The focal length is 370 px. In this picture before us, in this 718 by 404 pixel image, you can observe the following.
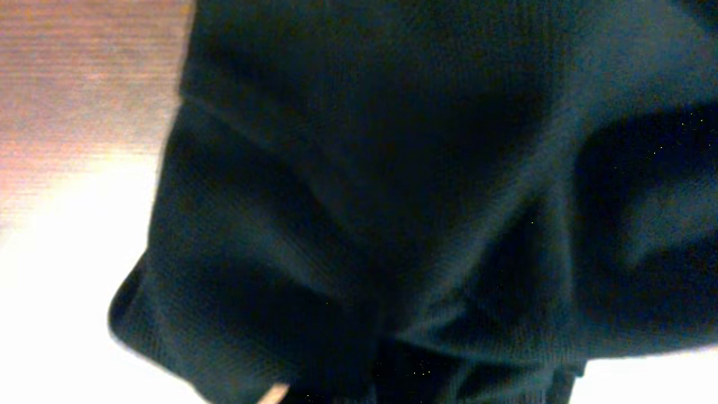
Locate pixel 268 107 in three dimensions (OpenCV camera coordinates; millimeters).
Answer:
(-29, -31, 117)

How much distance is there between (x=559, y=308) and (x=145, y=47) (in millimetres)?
163

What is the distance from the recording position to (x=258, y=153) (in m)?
0.120

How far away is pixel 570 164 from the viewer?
12.2 centimetres

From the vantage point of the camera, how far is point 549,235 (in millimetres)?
125

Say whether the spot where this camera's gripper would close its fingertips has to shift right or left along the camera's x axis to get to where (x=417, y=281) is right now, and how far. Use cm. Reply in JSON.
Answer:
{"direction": "right", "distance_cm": 2.0}

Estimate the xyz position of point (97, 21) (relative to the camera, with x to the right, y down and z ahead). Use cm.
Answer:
(-7.9, -5.5, 10.9)

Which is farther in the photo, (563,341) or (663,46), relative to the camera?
(563,341)

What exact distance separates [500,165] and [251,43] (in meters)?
0.086

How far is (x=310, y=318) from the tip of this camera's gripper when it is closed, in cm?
2.7

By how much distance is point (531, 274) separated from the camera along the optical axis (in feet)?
0.416

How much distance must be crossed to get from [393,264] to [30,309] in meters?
0.156

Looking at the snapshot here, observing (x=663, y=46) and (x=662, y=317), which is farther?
(x=662, y=317)

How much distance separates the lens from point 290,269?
0.121 metres

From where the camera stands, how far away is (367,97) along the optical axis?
11.5cm

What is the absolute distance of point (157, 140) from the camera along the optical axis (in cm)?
12.2

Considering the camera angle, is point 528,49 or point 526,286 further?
point 526,286

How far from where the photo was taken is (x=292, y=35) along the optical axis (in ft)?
0.362

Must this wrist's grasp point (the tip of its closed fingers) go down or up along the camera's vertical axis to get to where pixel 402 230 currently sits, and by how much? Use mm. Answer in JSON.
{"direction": "up", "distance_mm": 25}

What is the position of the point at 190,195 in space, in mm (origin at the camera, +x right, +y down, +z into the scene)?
(-56, -2, 120)

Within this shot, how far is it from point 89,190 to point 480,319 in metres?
0.149

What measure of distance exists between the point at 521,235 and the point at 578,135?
3.7 centimetres

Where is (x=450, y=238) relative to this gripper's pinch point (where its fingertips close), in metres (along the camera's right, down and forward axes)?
(0.030, -0.022, 0.023)

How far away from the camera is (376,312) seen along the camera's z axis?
11.9 cm

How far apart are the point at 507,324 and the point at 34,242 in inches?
7.17
